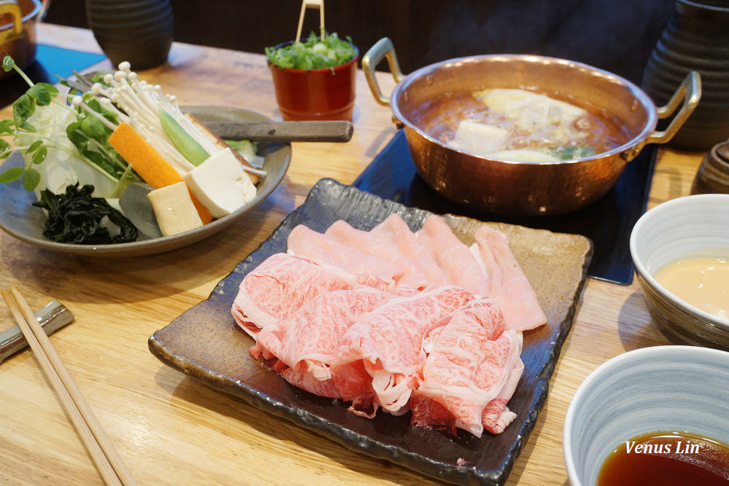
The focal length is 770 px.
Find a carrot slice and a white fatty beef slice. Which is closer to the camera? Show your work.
Carrot slice: pixel (149, 163), depth ≈ 55.8 cm
White fatty beef slice: pixel (289, 289), depth ≈ 48.7 cm
Depths: 48.7 < 55.8
Answer: white fatty beef slice
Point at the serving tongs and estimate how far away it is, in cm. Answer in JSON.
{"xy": [282, 130], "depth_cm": 61.3}
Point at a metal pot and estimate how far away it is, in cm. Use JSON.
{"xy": [520, 175], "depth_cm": 54.4}
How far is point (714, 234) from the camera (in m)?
0.50
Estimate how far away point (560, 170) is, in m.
0.54
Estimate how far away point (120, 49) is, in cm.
84.7
